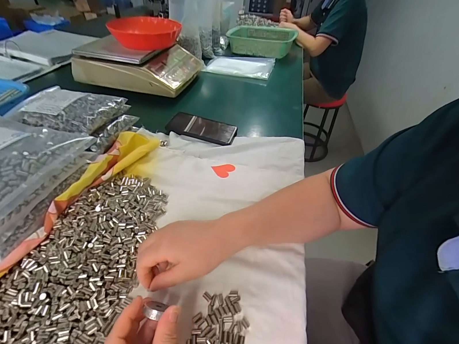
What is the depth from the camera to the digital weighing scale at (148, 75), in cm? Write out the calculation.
Opposite edges: (72, 50), (200, 71)
True size across the line of sight ≈ 42.9 cm
Apparent size = √((200 - 72)² + (71 - 50)²) = 130 px
Focal length ≈ 230 px
Distance = focal length × true size / apparent size = 230 × 42.9 / 130 = 75.9 cm
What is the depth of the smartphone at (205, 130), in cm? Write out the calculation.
Opposite edges: (169, 121), (234, 136)
True size across the line of sight ≈ 16.4 cm
Apparent size = √((234 - 169)² + (136 - 121)²) = 67 px
Distance = focal length × true size / apparent size = 230 × 16.4 / 67 = 56.3 cm
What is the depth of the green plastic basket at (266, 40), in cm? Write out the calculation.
Opposite edges: (226, 33), (295, 40)
True size across the line of sight ≈ 32.1 cm
Apparent size = √((295 - 226)² + (40 - 33)²) = 69 px
Distance = focal length × true size / apparent size = 230 × 32.1 / 69 = 107.0 cm
